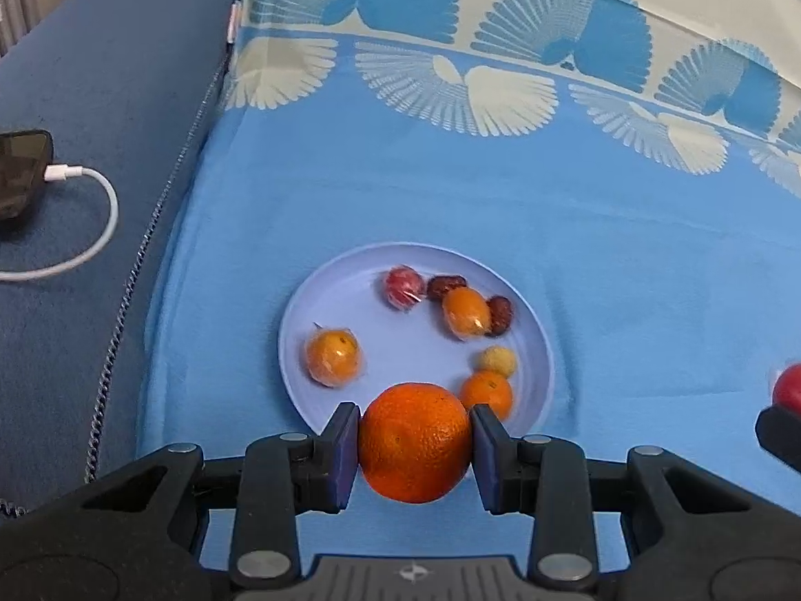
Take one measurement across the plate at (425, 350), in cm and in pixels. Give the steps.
Actual span ≈ 20.5 cm
Edge pixels: (278, 335), (547, 339)
Span in the image = √((547 - 278)² + (339 - 335)²) = 269 px
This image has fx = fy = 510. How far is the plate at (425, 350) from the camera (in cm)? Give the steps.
Distance from the camera = focal length × actual span / span in the image = 510 × 20.5 / 269 = 38.9 cm
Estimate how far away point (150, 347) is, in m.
0.332
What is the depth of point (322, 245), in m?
0.444
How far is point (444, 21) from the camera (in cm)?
61.6
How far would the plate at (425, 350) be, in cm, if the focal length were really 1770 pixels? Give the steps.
Distance from the camera = focal length × actual span / span in the image = 1770 × 20.5 / 269 = 134.9 cm
